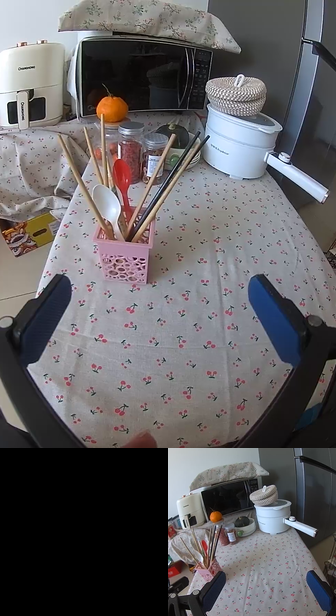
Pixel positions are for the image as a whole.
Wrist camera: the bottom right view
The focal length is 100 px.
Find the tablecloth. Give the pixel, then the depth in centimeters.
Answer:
(266, 559), 43.2 centimeters

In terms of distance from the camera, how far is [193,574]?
0.720 meters

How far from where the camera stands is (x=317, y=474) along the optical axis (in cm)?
49.3

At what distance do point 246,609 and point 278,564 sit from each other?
0.754ft

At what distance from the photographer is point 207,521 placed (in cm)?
79.0

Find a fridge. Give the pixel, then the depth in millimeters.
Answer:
[313, 488], 533 millimeters

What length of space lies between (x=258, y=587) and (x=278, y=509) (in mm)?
394

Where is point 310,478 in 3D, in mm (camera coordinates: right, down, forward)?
(376, -380, 496)

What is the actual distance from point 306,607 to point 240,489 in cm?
79.3

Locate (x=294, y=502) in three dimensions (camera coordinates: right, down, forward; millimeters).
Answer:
(304, -223, 642)

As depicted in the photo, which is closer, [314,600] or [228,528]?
[314,600]

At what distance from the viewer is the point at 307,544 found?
754 millimetres

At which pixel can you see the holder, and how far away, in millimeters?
[208,571], 300 millimeters

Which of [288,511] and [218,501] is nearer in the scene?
[288,511]

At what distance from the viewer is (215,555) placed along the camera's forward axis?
517 millimetres

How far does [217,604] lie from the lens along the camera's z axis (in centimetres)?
26.1

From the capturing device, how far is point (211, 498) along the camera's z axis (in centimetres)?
64.1

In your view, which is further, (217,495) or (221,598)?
(217,495)

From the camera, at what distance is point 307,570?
12.47 inches

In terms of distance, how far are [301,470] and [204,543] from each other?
0.672 meters
